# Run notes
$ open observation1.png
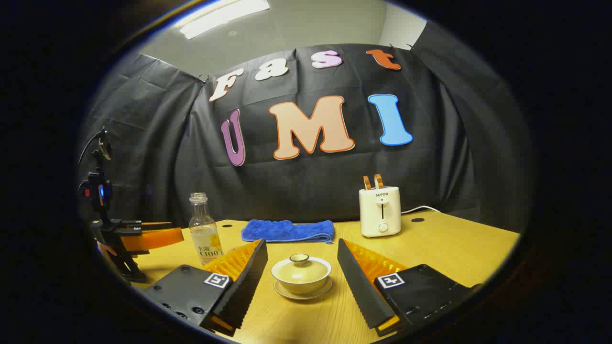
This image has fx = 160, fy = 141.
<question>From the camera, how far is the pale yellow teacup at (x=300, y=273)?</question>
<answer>17.0 centimetres</answer>
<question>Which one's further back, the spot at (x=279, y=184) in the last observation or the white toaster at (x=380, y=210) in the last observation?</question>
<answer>The spot at (x=279, y=184) in the last observation</answer>
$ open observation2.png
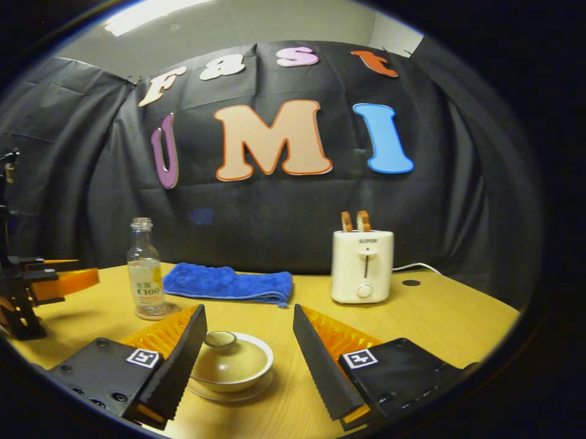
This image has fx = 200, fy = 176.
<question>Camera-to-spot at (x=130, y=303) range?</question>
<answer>27.7 centimetres</answer>
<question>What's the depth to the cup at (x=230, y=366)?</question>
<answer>11.4 centimetres</answer>
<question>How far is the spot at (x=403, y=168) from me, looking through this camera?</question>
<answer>57.6 centimetres</answer>
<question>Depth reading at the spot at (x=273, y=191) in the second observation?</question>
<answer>63.3 centimetres</answer>
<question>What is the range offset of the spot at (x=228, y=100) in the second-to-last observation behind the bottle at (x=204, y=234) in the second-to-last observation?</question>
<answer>57.4 centimetres</answer>
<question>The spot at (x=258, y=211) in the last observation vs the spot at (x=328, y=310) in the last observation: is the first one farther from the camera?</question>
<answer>Yep</answer>
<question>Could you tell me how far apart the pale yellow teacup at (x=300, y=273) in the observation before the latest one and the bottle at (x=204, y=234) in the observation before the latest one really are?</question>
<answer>20.3 centimetres</answer>
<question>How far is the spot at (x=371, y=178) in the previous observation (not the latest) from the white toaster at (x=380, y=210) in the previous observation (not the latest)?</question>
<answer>26.8 centimetres</answer>
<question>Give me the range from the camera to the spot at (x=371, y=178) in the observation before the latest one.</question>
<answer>65.9 centimetres</answer>
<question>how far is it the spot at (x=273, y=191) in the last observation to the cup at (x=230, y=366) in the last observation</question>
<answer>57.3 centimetres</answer>
